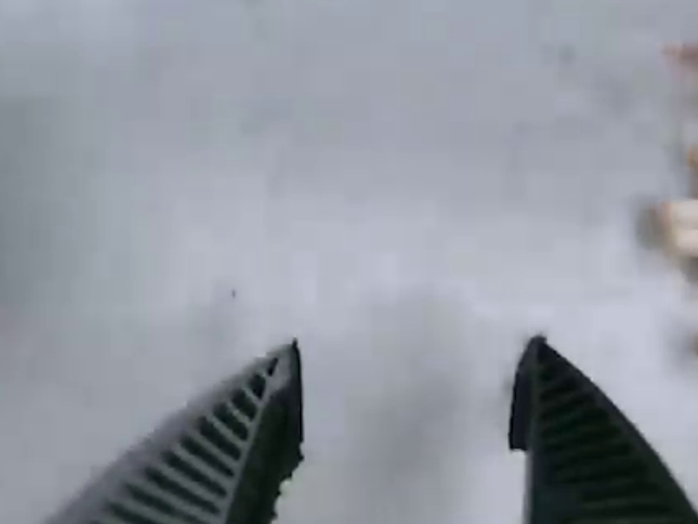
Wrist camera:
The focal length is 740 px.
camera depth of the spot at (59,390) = 157 mm.
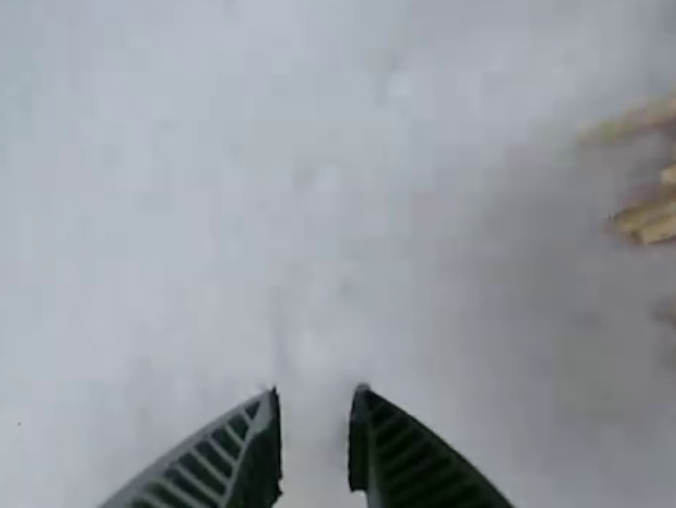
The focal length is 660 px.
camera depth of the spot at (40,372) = 208 mm.
